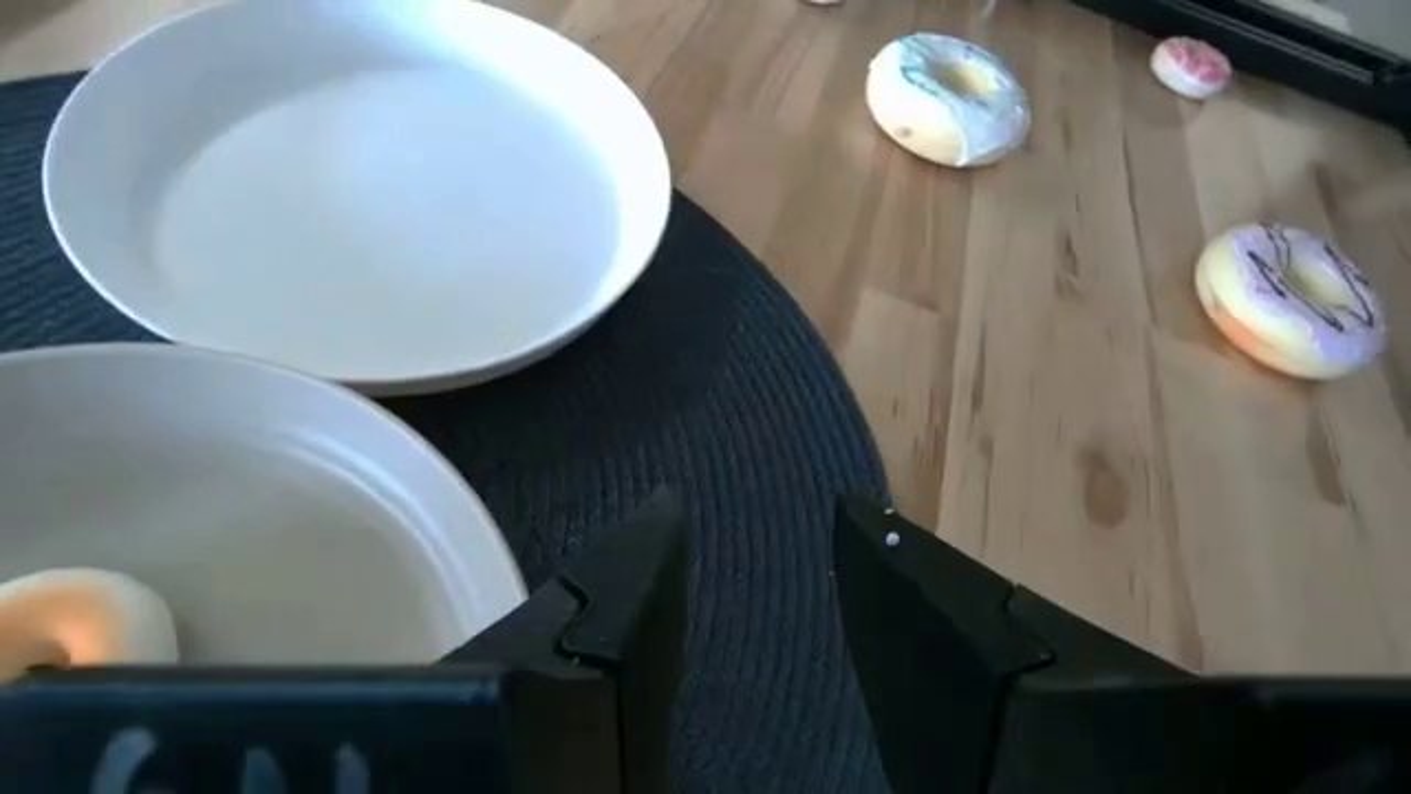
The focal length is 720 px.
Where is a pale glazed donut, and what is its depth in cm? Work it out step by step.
Pixel: (1290, 301)
Edges: (1224, 234), (1356, 366)
Size in pixels = sqrt((1356 - 1224)^2 + (366 - 234)^2) = 187 px
Physical size ≈ 8.0 cm
Distance from the camera = focal length * physical size / size in pixels = 720 * 8.0 / 187 = 30.8 cm
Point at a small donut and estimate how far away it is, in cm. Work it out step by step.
Pixel: (949, 100)
Edges: (871, 63), (1021, 138)
Size in pixels = sqrt((1021 - 871)^2 + (138 - 63)^2) = 168 px
Physical size ≈ 8.2 cm
Distance from the camera = focal length * physical size / size in pixels = 720 * 8.2 / 168 = 35.1 cm
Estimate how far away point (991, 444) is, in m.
0.269
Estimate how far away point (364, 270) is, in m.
0.242
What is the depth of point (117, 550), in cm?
17.6
